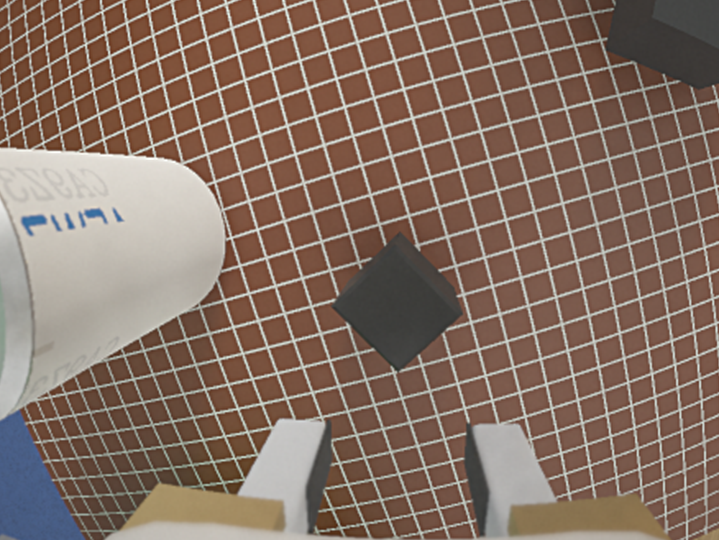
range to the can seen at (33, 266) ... 4 in
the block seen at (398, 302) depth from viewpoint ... 6 in
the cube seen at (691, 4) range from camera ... 5 in
